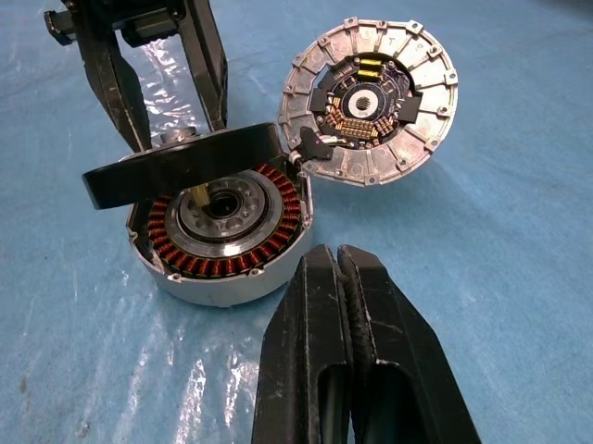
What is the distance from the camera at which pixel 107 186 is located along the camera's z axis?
0.419 ft

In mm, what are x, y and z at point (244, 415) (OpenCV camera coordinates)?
(-20, 82, 155)

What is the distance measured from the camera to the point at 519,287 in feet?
0.608

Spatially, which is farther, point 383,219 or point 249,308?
point 383,219

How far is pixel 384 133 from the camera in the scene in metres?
0.190

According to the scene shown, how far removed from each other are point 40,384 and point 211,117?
143 mm

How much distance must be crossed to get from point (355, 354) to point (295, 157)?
14.5 cm

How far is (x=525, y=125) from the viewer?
0.264m

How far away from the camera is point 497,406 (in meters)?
0.153

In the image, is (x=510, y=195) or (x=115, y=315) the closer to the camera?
(x=115, y=315)

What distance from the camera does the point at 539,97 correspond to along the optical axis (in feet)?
0.931

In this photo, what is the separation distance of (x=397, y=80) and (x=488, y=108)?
0.128 meters

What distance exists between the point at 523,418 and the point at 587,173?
16.9cm

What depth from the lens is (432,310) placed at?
17.9 centimetres

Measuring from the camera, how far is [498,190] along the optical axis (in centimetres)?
22.6

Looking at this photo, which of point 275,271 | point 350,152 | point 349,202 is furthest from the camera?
point 349,202

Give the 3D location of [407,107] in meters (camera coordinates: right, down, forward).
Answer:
(0.059, -0.060, 0.187)
